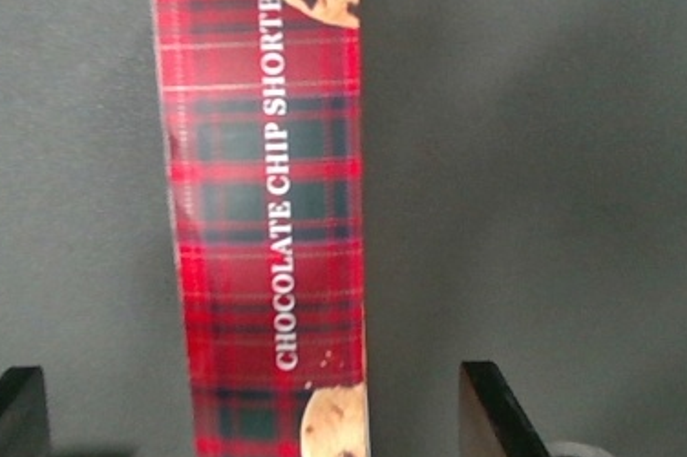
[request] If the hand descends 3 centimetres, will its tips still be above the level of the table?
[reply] Yes
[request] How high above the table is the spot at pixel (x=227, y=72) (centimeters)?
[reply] About 8.6 centimetres
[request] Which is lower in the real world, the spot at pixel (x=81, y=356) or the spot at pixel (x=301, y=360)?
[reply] The spot at pixel (x=81, y=356)
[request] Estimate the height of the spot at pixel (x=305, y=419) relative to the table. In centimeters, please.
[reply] About 8.6 centimetres
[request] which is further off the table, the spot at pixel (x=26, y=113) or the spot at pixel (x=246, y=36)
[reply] The spot at pixel (x=246, y=36)
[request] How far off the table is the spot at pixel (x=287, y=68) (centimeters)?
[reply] About 8.6 centimetres
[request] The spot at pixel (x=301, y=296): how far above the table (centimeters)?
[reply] About 8.6 centimetres
